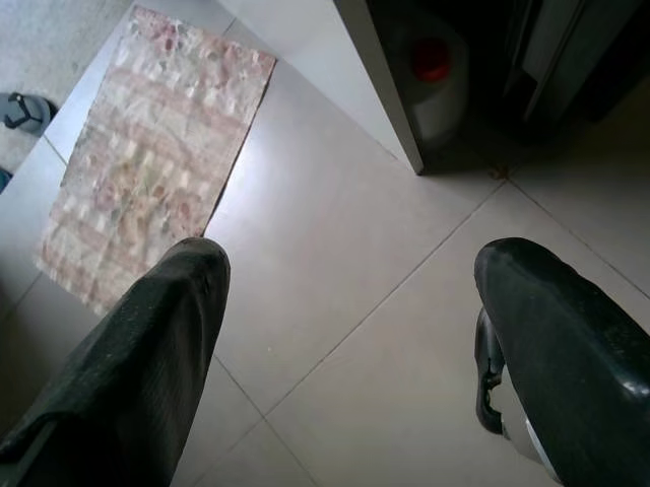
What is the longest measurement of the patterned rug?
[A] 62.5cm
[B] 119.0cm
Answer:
A
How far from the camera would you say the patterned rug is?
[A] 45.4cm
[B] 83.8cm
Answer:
B
